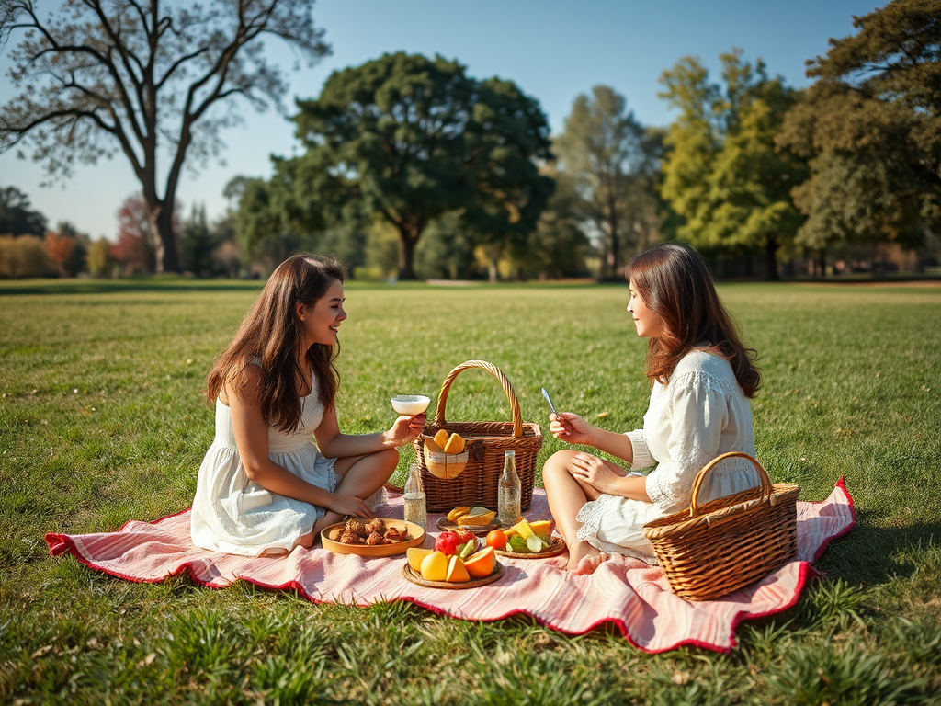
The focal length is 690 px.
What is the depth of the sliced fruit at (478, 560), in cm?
337.9
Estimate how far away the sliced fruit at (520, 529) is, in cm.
387.1
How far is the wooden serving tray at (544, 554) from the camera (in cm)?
377.5
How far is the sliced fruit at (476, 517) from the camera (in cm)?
424.6
